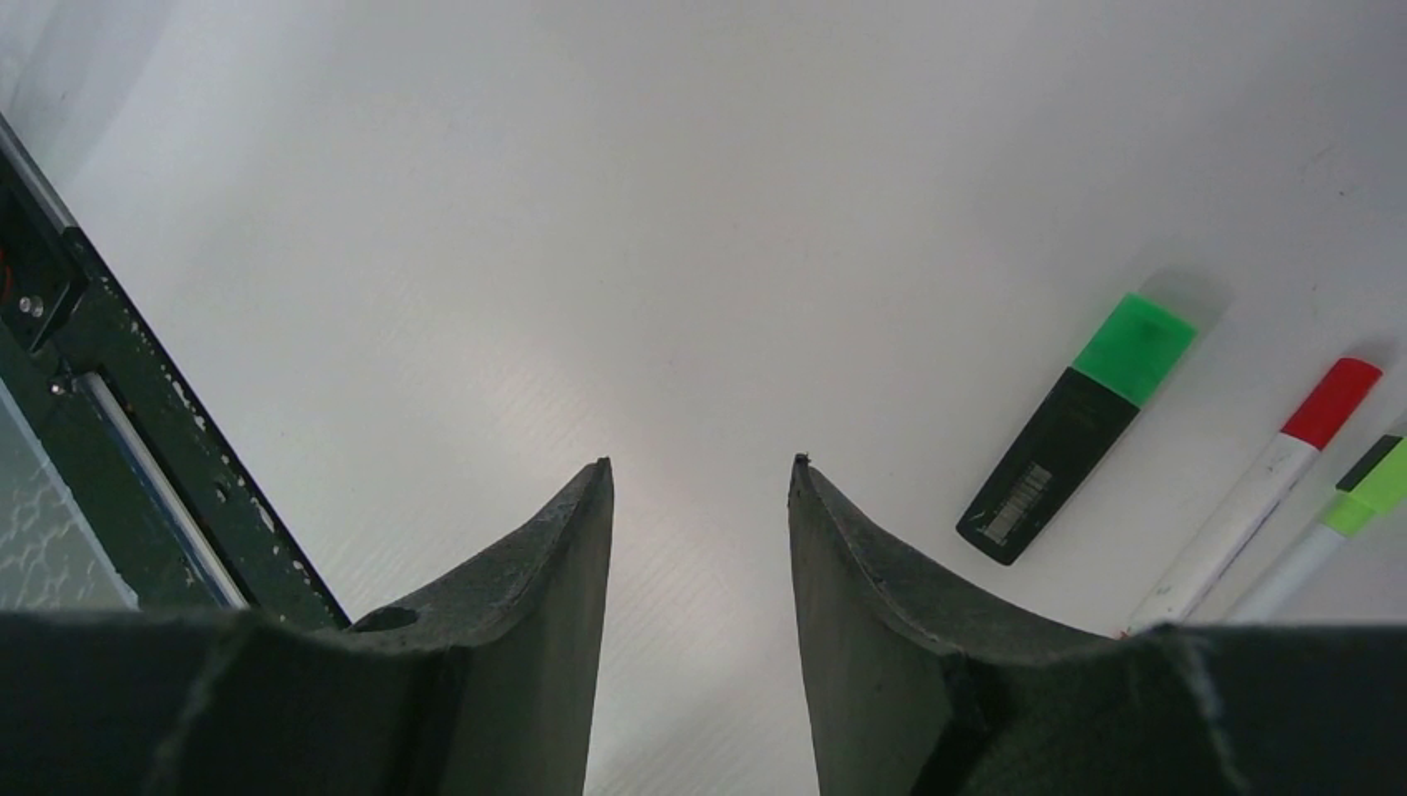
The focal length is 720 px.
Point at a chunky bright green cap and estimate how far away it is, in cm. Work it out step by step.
Location: (1130, 355)
Opposite edges: (1107, 387), (1163, 309)
Size in pixels = sqrt((1163 - 1107)^2 + (387 - 309)^2) = 96 px
Real size ≈ 3.2 cm
Distance = focal length * real size / size in pixels = 720 * 3.2 / 96 = 24.0 cm
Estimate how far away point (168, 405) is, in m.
0.431
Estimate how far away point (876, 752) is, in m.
0.074
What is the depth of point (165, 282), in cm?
43.2
